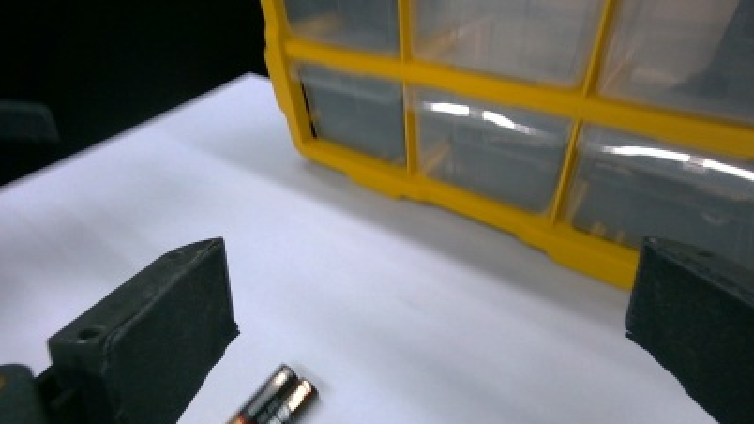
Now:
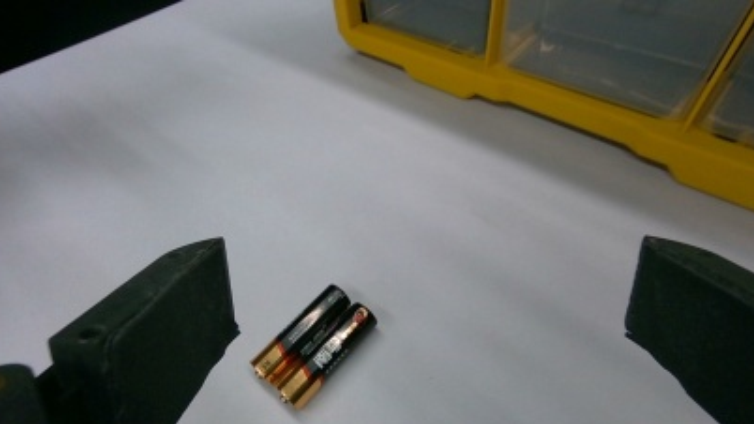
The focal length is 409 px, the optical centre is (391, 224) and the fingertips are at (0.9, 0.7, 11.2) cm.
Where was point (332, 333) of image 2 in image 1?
[283, 404]
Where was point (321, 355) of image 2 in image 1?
[274, 423]
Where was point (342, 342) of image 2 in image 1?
[291, 412]
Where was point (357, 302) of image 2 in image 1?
[302, 378]
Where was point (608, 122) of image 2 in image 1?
[500, 218]
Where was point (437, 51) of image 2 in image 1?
[371, 162]
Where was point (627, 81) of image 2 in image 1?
[508, 188]
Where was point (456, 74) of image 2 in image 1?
[387, 180]
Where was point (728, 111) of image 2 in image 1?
[579, 211]
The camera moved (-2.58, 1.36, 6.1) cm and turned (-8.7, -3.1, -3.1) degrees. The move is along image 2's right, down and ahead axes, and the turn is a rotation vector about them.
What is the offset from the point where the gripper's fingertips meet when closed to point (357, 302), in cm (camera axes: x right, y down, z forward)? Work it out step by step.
In image 1: (302, 378)
Lens distortion: small
Without the rotation = (302, 378) rotated by (8.7, 3.1, 3.1) degrees = (322, 305)
Shift in x = 322 - 357 = -35 px
Pixels from centre = 322 - 391 = -69 px
Depth = (focal length * move right - pixels from centre * move ahead) / shift = (409 * (-2.58) - (-69) * 6.1) / (-35) = (-1055.22 - (-420.9)) / (-35) = -634.32 / (-35) = 18.1 cm
Right of the camera = (x - centre x) * depth / focal length = (357 - 391) * 18.1 / 409 = -1.5 cm
Down from the camera = (y - centre y) * depth / focal length = (302 - 224) * 18.1 / 409 = 3.5 cm
Offset = (right, down, depth) - fingertips = (-1.5, 3.5, 18.1) - (0.9, 0.7, 11.2) = (-2.4, 2.8, 6.9) cm
Would closing now pinch that exact spot? no
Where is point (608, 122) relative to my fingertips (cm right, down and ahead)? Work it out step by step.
In image 1: (500, 218)
Lens distortion: small
Without the rotation = (500, 218) rotated by (8.7, 3.1, 3.1) degrees = (528, 161)
Shift in x = 528 - 608 = -80 px
Pixels from centre = 528 - 391 = 137 px
Depth = (focal length * move right - pixels from centre * move ahead) / shift = (409 * (-2.58) - 137 * 6.1) / (-80) = (-1055.22 - 835.7) / (-80) = -1890.92 / (-80) = 23.6 cm
Right of the camera ≈ 12.7 cm
Down from the camera ≈ -5.9 cm
Offset = (right, down, depth) - fingertips = (12.7, -5.9, 23.6) - (0.9, 0.7, 11.2) = (11.8, -6.6, 12.4) cm
Would closing now pinch that exact spot? no
